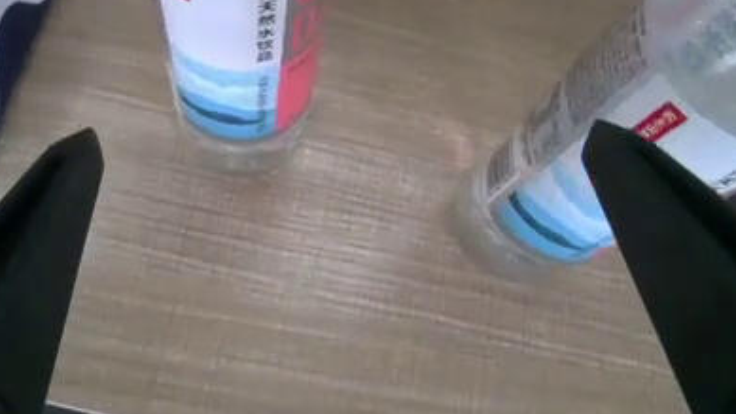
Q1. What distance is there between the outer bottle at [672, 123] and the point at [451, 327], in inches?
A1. Approx. 5.7 inches.

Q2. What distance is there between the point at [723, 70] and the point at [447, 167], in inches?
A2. Approx. 6.5 inches.

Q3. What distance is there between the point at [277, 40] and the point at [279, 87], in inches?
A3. Approx. 1.1 inches.

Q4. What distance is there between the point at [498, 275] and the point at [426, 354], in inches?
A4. Approx. 1.9 inches.

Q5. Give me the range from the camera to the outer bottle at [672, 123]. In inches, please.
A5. Approx. 6.0 inches.

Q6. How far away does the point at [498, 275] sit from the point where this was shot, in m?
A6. Approx. 0.283 meters.

